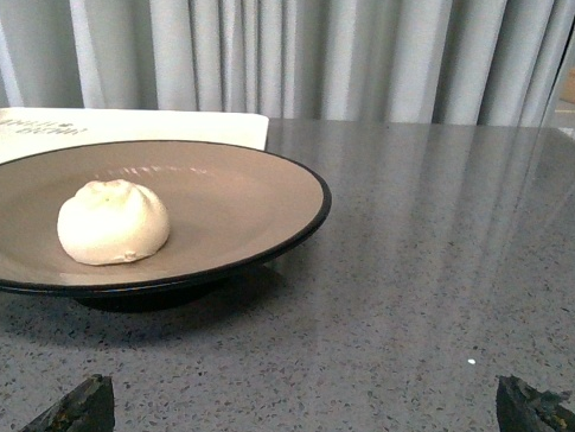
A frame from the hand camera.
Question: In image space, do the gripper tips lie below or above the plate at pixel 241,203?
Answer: In the image, the gripper tips are below the plate at pixel 241,203.

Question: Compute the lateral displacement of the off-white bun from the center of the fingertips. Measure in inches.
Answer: It's 3.1 in left.

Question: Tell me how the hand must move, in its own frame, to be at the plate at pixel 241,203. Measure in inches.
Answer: It's 0.7 in left, 1.7 in down and 8.8 in forward in the gripper's frame.

